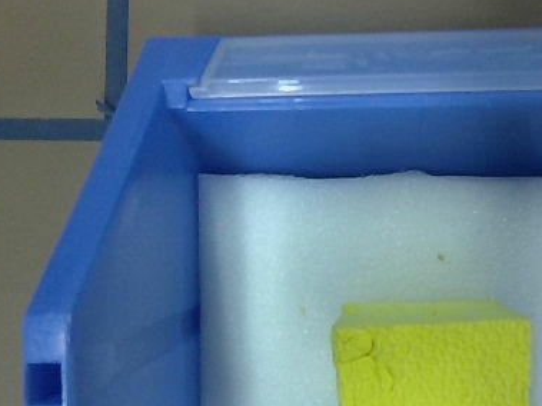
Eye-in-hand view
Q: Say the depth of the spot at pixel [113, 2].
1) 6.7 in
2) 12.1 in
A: 2
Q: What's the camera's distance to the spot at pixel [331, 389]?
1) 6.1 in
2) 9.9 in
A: 2
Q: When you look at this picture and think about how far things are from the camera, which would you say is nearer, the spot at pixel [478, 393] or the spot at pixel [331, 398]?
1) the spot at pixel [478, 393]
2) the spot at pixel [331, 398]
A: 1
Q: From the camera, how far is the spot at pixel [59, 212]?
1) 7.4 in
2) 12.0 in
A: 2
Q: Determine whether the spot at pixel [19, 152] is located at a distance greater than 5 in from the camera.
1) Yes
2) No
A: 1
